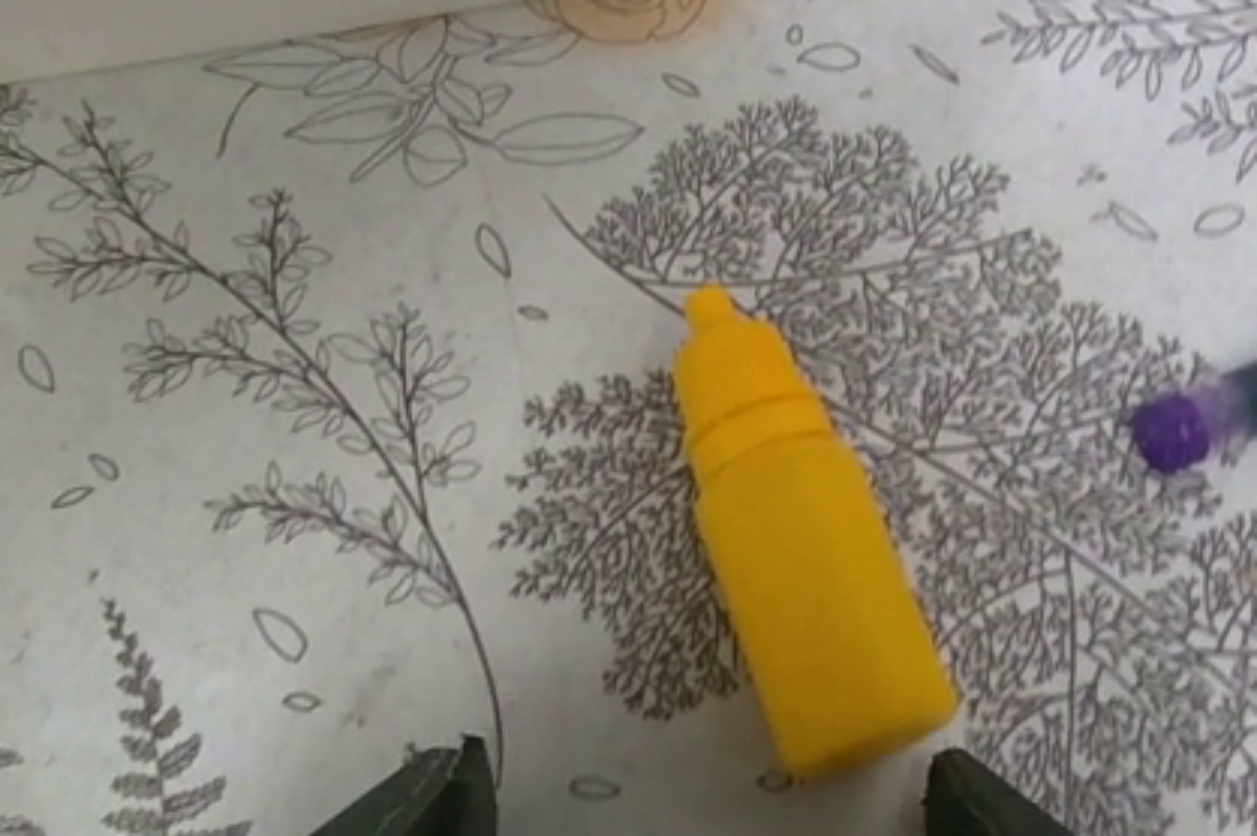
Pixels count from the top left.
### Sorting detections by x ascending, would the yellow bottle at pixel (849, 675) come before or after an object sitting exactly at the image centre?
After

### The yellow bottle at pixel (849, 675) sits toward which compass direction, east or west, if this photo was taken with the camera level and looking north?
East

